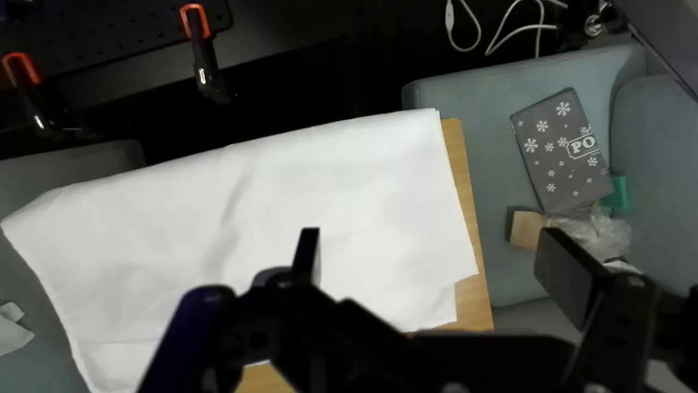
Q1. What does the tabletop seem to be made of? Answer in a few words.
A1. Light-coloured wood

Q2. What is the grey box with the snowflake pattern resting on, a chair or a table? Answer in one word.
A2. Chair

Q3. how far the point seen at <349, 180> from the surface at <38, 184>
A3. 0.715 metres

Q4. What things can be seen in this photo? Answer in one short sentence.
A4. There is a white sheet over a table, a grey snowflake-patterned box, a clear plastic bag, white cables, two black clamps with orange parts, and grey-blue seats.

